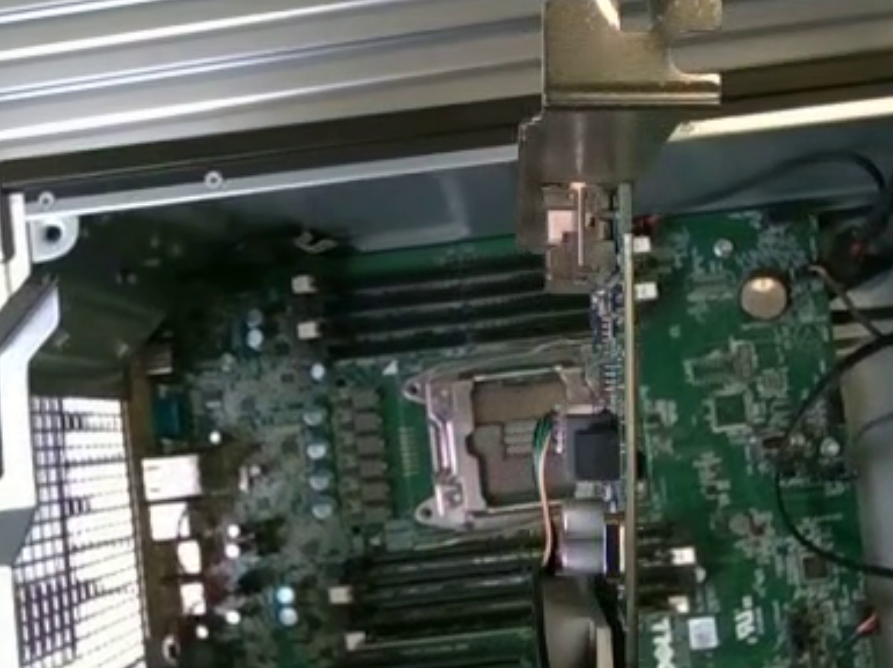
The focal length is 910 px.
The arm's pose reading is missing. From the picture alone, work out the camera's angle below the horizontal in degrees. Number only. 81
